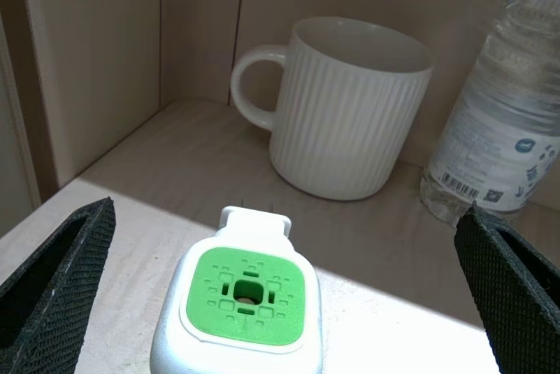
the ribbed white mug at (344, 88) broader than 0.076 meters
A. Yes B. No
A
